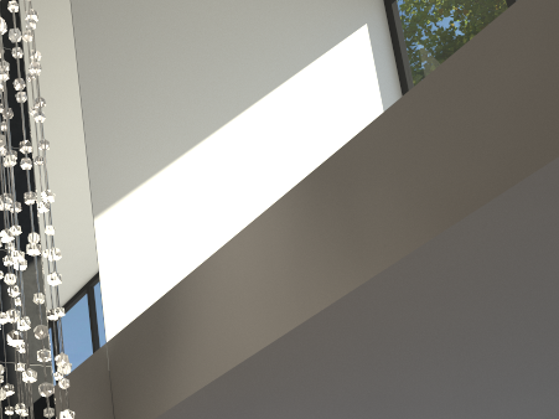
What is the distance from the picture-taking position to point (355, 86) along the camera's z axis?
6965 mm

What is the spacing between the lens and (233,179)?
6.00 metres

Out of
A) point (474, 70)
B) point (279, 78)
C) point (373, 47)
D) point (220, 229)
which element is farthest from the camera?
point (373, 47)

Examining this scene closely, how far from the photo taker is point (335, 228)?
3.76m

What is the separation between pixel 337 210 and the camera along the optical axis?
377cm

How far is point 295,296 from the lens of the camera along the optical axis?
12.7ft

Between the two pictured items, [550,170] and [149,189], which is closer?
[550,170]

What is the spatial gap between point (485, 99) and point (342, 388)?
1.64 metres

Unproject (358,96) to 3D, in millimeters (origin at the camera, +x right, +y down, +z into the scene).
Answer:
(465, -655, 6946)

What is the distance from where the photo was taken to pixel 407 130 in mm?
3559

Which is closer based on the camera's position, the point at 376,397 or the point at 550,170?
the point at 550,170

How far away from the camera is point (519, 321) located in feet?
13.6

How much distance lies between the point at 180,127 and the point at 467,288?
101 inches

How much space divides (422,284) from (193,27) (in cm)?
311

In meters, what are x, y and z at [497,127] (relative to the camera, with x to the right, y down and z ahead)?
(0.61, -0.21, 3.25)

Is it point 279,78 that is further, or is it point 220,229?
point 279,78

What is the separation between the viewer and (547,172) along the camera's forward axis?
3122 millimetres

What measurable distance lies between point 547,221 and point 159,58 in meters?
3.17

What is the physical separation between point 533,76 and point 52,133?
2862 millimetres

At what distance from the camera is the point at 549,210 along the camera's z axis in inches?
131

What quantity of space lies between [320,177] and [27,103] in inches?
82.5

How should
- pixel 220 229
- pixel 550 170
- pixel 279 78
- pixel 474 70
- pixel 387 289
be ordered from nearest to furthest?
pixel 550 170 < pixel 474 70 < pixel 387 289 < pixel 220 229 < pixel 279 78

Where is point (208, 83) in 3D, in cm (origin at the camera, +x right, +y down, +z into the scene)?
(-40, -67, 622)
